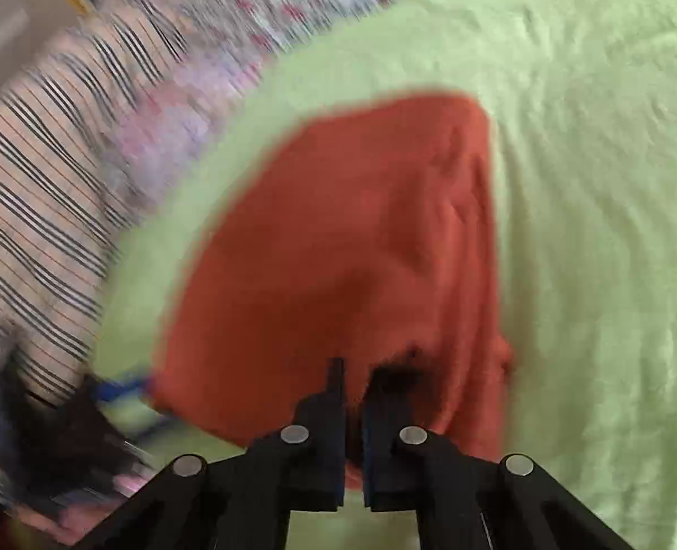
[request] For the log: distance between the spot at (497, 225) and the rust-red cloth at (342, 257)?
[reply] A string stretched from the spot at (497, 225) to the rust-red cloth at (342, 257) would measure 0.093 m.
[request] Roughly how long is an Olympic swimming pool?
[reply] 50 metres
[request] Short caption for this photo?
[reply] Gripper over fabric on a bed
[request] What distance is there between the spot at (416, 278) and the spot at (605, 485)?
[reply] A straight line from the spot at (416, 278) to the spot at (605, 485) would be 0.112 m long.
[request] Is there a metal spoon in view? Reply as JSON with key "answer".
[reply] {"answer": "no"}
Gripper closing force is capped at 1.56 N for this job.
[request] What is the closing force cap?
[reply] 1.56 N
[request] Okay, how far behind the spot at (416, 278) does the spot at (205, 325) sit?
[reply] Subtracting the depth of the spot at (416, 278) from that of the spot at (205, 325) gives 0.080 m.
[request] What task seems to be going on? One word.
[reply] Folding
